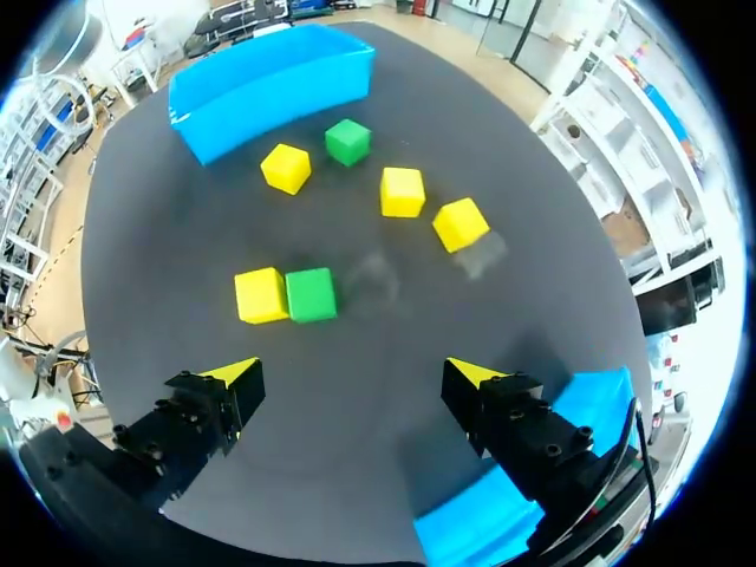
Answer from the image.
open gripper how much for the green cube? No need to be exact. about 30 millimetres
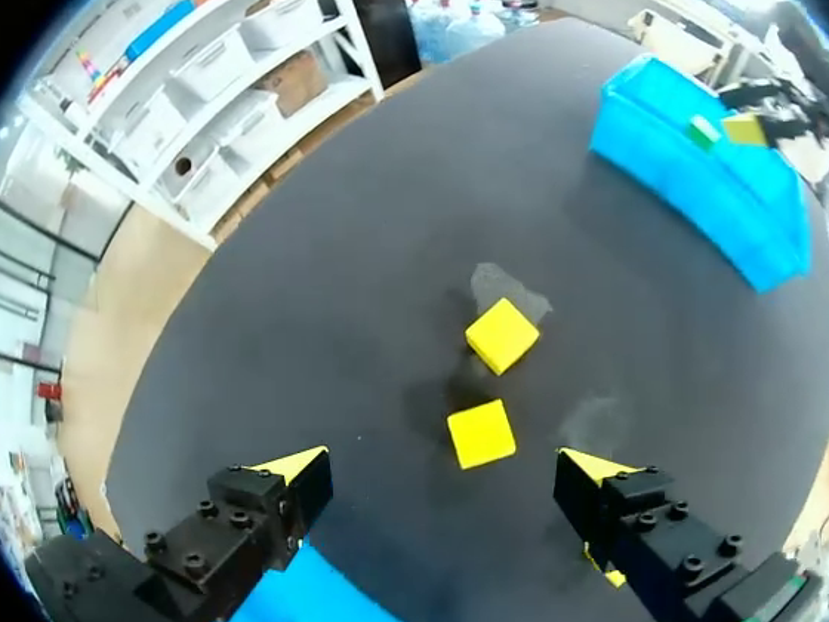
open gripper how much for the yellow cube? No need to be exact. about 32 millimetres
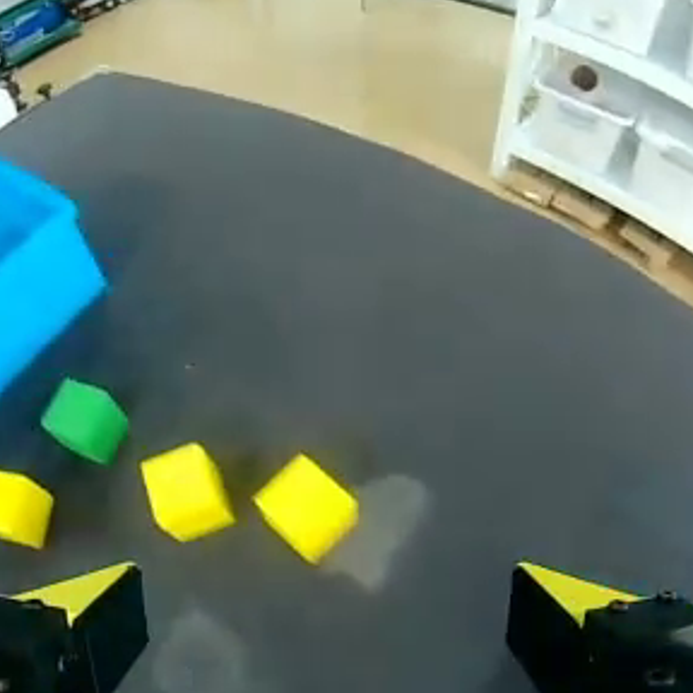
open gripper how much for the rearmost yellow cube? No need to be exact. about 38 millimetres
